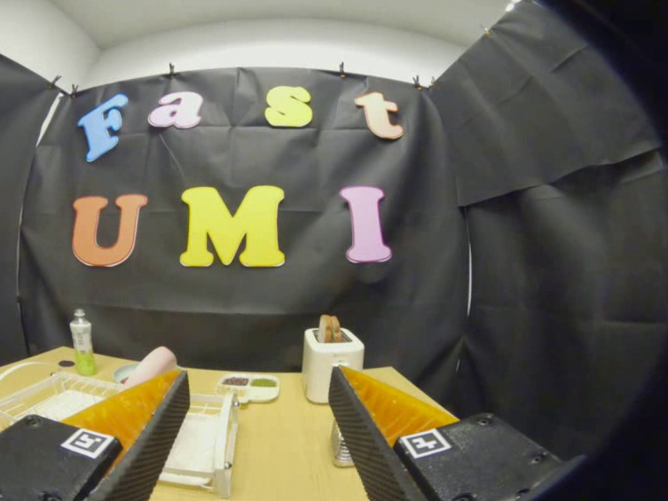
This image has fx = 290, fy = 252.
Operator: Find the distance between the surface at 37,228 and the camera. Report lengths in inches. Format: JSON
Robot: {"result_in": 26.2}
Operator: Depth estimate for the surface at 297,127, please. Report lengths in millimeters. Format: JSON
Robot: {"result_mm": 1034}
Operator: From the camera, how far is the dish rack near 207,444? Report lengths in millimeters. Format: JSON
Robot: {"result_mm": 334}
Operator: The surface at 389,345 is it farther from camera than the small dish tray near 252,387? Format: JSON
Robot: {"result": true}
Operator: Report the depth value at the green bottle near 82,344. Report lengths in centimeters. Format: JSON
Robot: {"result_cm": 49.8}
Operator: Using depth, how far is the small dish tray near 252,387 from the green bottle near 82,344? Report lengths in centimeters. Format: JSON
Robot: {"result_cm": 49.2}
